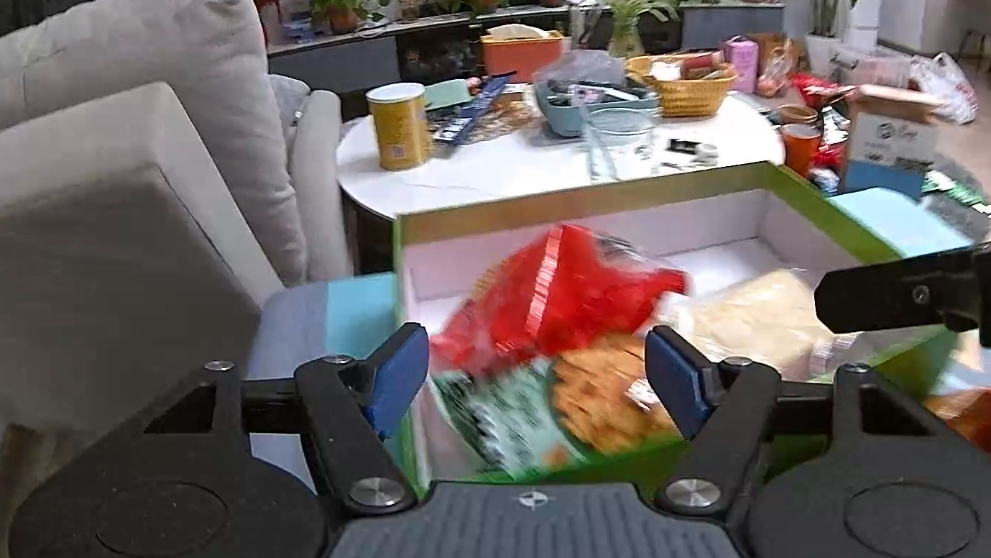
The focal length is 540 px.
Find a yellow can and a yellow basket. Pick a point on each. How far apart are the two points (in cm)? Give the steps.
Yellow can: pixel (395, 105), depth ≈ 75.4 cm
Yellow basket: pixel (683, 98), depth ≈ 90.5 cm
Offset in the image plane ≈ 46.3 cm
Depth offset = 90.5 - 75.4 = 15.1 cm
Straight-line distance = sqrt(offset in the image plane^2 + depth offset^2) = sqrt(46.3^2 + 15.1^2) = 48.7 cm
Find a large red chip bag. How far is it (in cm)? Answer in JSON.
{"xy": [575, 287], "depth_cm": 25.3}
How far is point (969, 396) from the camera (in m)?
0.16
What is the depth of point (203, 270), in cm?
33.1
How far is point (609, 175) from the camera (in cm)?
62.1
